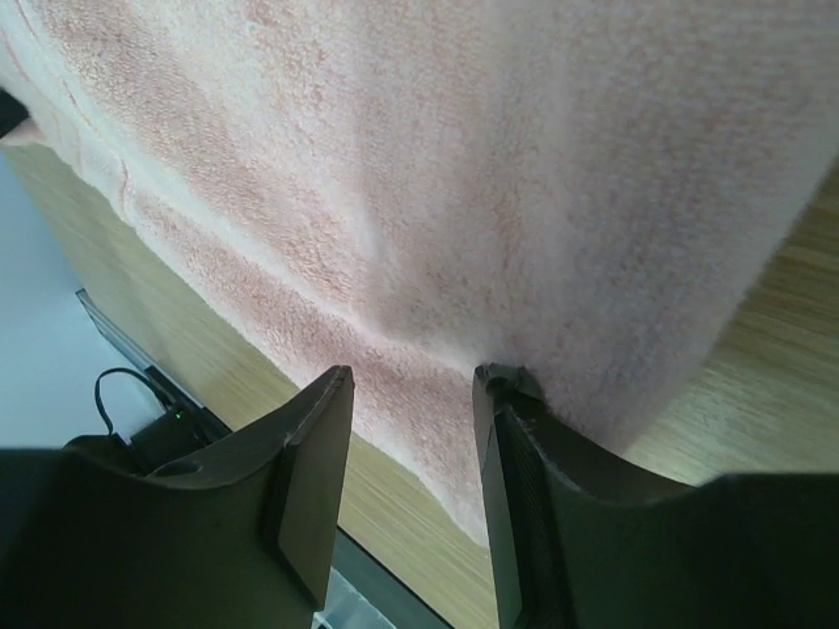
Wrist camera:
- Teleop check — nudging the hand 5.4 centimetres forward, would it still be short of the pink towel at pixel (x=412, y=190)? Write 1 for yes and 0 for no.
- 0
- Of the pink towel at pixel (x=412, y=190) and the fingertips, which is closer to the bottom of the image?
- the fingertips
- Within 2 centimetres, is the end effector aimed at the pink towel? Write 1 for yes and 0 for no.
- 0
